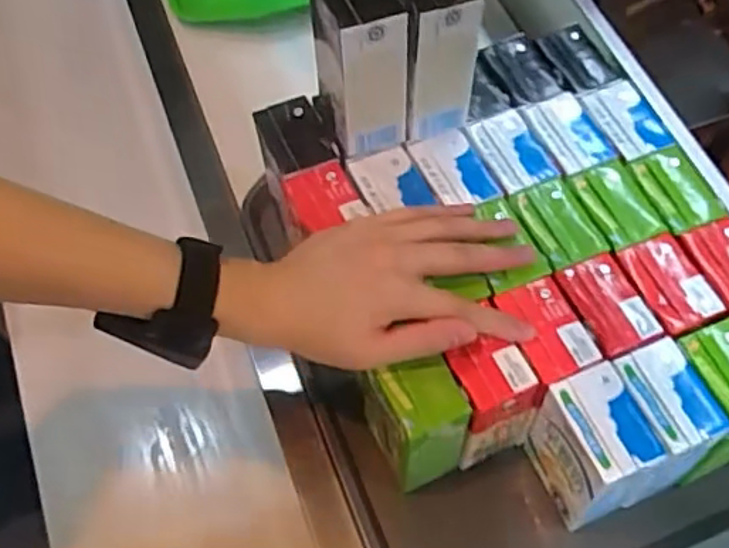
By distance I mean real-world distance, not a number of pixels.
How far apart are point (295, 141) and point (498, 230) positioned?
14.7 cm

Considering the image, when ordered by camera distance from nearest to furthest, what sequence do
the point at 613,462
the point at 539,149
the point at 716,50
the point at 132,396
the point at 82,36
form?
1. the point at 613,462
2. the point at 539,149
3. the point at 132,396
4. the point at 716,50
5. the point at 82,36

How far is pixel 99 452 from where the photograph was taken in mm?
640

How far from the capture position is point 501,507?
1.640ft

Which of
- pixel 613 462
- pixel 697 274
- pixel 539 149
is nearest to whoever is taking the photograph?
pixel 613 462

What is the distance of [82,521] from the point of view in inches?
24.22

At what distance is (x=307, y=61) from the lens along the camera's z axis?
0.694m

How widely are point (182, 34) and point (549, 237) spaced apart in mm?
399

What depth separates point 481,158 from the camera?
0.522m

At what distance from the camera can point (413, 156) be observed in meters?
0.517

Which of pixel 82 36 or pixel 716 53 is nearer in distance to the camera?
pixel 716 53

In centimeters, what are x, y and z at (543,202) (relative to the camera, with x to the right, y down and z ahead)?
(11.4, -4.5, 50.0)

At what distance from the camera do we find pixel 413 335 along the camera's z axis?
0.427 metres

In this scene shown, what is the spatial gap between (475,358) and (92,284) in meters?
0.209

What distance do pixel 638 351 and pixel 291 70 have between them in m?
0.397

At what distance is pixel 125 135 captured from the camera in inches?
49.23

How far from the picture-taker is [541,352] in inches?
17.59

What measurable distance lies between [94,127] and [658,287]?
1.006 metres

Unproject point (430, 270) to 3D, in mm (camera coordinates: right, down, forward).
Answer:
(37, -2, 445)

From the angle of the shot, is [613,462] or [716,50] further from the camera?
[716,50]

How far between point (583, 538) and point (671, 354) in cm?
13.5

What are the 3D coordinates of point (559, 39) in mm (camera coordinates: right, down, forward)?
(140, -167, 568)

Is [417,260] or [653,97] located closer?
[417,260]
